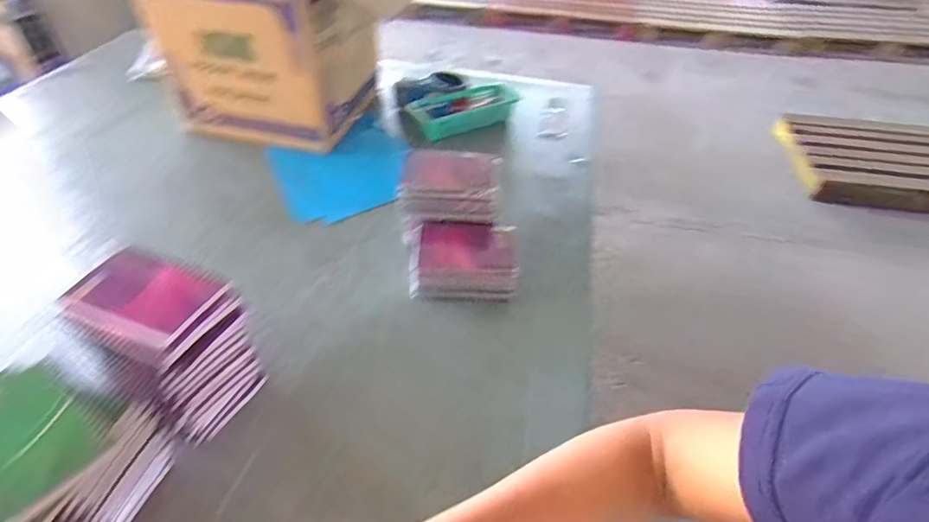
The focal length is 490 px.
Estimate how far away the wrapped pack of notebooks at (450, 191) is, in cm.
69.9
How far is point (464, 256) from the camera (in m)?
0.627
